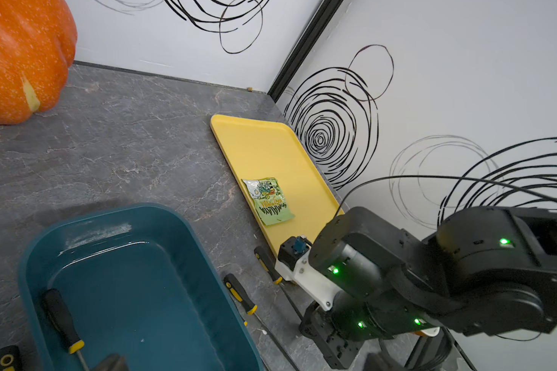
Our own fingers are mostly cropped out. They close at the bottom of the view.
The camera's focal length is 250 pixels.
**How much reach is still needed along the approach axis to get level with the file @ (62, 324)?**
Roughly 11.0cm.

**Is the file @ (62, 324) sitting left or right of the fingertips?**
Left, judging by the image.

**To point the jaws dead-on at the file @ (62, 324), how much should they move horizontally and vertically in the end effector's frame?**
The gripper should go 17.2cm left and 10.2cm down.

